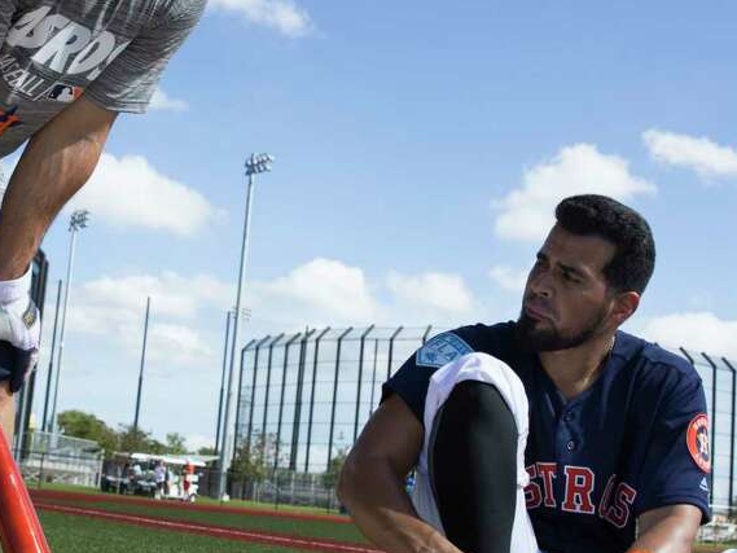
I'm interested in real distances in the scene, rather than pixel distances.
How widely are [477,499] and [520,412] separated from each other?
222 mm

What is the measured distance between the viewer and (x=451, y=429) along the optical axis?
8.42ft

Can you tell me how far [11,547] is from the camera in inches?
92.7

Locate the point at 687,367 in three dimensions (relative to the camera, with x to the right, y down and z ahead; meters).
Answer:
(0.85, 0.24, 3.12)

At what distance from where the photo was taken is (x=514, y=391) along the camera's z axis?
2607 mm

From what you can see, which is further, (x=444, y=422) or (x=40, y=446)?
(x=40, y=446)

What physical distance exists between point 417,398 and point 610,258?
2.22 feet

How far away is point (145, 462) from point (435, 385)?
4218 centimetres

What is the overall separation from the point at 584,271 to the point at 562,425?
400 mm

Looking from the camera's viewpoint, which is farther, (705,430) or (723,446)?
(723,446)

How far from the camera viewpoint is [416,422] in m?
2.80

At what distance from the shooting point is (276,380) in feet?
184

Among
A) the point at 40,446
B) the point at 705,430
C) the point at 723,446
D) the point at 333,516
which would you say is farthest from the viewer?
the point at 723,446

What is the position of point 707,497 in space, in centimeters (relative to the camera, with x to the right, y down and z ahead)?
(84, 55, 291)

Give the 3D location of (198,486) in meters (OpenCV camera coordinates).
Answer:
(-6.89, 8.54, 48.62)

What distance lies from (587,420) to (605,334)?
236mm

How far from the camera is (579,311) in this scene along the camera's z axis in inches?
120

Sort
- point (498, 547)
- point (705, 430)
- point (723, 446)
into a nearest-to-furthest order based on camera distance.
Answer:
point (498, 547), point (705, 430), point (723, 446)

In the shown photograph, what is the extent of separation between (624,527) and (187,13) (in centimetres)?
168

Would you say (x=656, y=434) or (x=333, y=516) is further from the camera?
(x=333, y=516)

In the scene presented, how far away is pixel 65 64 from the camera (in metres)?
2.70

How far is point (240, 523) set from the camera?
17.0 meters

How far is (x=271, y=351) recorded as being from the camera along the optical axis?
5691 centimetres
